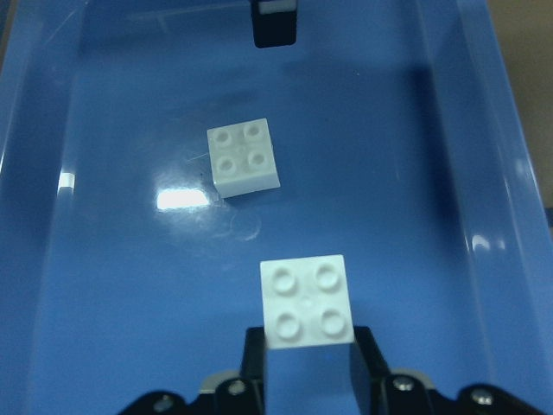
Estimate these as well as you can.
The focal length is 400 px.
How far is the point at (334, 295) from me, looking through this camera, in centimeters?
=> 14 centimeters
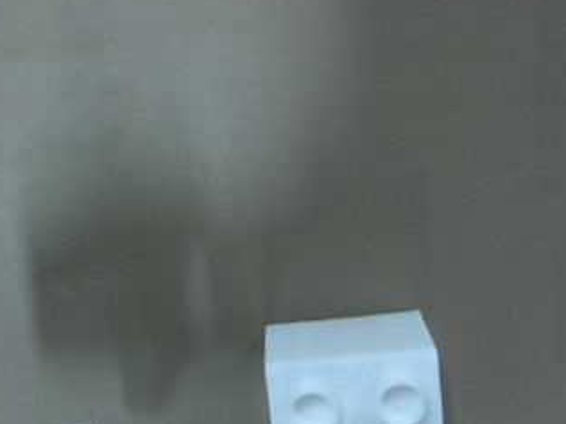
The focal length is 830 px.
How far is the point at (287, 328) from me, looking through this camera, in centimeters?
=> 17 centimeters
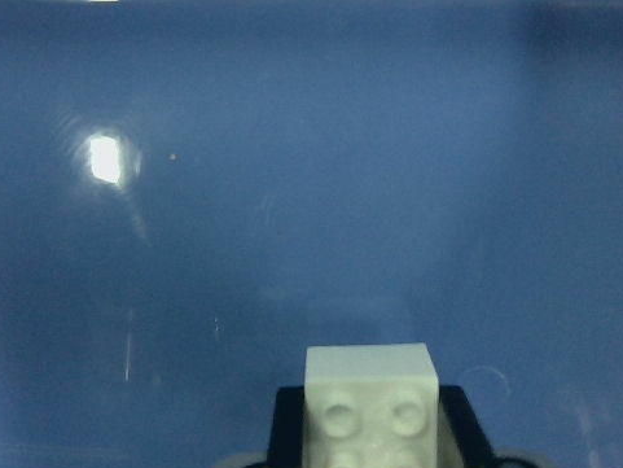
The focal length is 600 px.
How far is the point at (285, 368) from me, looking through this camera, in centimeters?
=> 17 centimeters
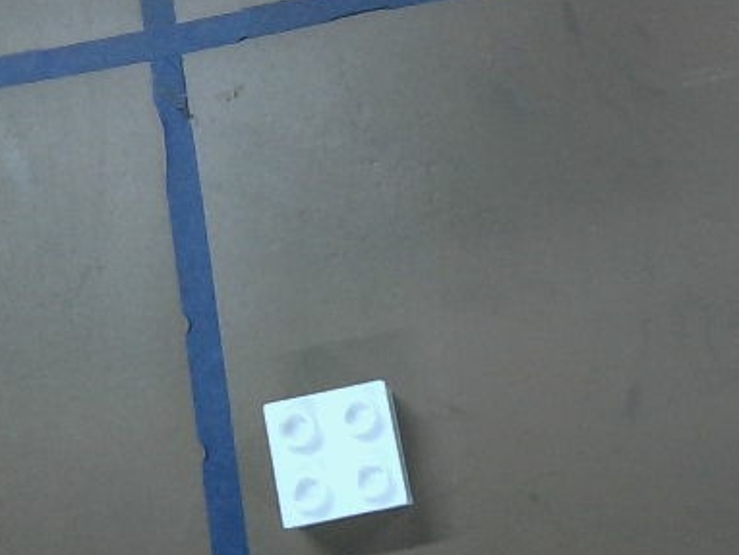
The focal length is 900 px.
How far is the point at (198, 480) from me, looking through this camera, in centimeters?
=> 25 centimeters
